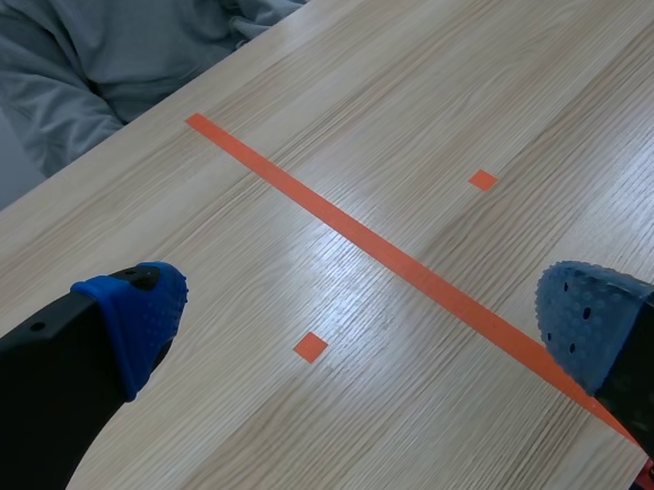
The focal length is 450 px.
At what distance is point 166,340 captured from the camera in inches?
3.96

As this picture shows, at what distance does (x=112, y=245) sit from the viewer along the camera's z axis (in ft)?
1.454

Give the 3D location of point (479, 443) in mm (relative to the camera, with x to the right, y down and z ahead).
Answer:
(99, 129, 280)

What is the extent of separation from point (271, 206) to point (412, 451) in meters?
0.254

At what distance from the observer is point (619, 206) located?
0.365m

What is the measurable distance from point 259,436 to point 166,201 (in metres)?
0.269

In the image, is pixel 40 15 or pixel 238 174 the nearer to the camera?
pixel 238 174

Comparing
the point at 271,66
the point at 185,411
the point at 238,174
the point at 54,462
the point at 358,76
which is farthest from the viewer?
the point at 271,66

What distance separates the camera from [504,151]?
0.422 metres

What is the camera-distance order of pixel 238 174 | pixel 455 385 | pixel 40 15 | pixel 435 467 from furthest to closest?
pixel 40 15, pixel 238 174, pixel 455 385, pixel 435 467

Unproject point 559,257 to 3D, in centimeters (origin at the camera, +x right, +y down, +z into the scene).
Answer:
(18.3, 1.0, 34.7)

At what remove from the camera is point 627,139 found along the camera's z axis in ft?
1.326

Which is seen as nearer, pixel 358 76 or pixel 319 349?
pixel 319 349

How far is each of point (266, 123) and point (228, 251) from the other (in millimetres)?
176

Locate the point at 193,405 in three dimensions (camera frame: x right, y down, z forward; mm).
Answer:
(-101, 122, 330)

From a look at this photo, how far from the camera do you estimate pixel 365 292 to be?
0.360 m

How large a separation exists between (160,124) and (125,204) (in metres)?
0.127

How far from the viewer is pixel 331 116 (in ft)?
1.632

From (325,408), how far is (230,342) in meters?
0.096

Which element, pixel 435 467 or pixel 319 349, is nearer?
pixel 435 467

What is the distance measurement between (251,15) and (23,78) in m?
0.383

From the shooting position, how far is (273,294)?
37.5cm

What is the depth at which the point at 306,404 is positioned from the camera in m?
0.315
